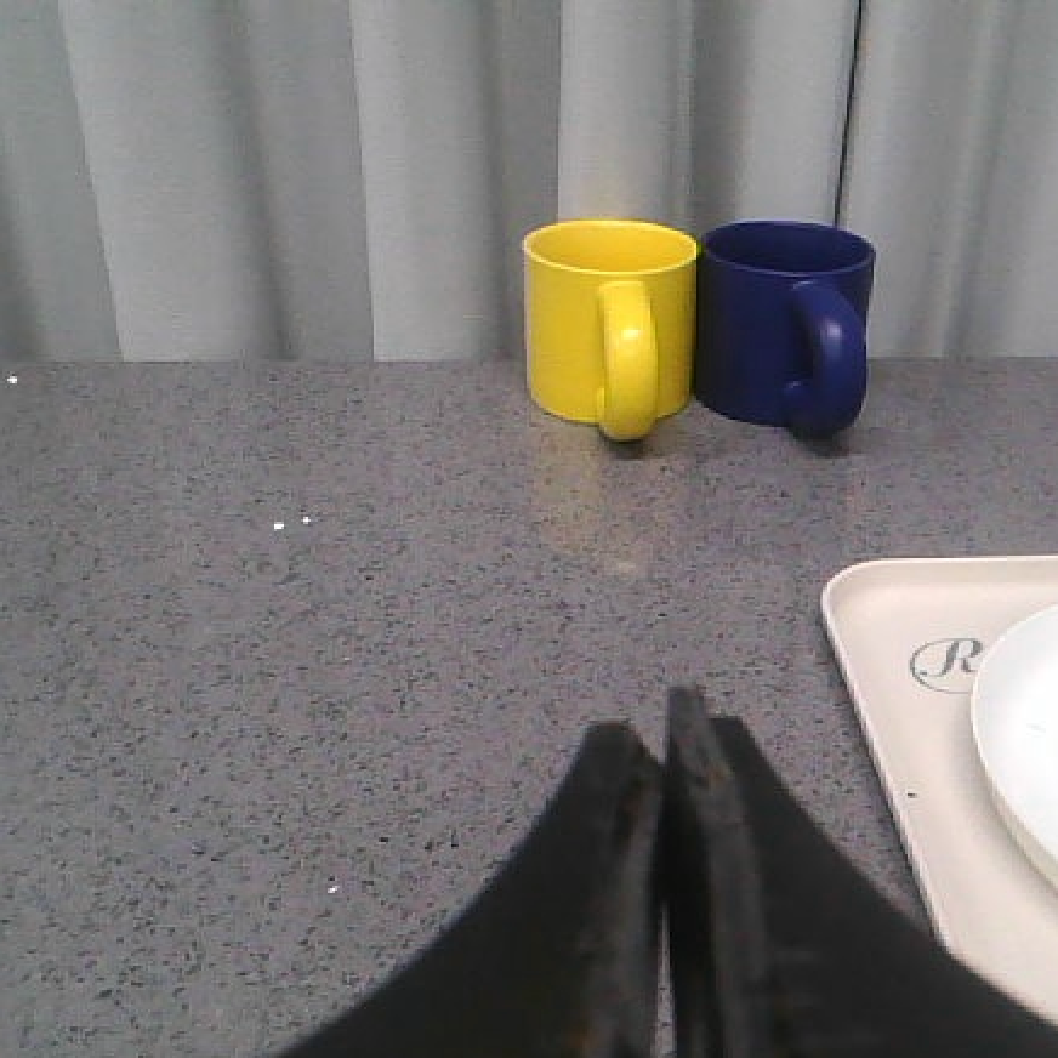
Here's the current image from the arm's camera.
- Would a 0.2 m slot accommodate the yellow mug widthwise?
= Yep
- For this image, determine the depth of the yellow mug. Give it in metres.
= 0.558
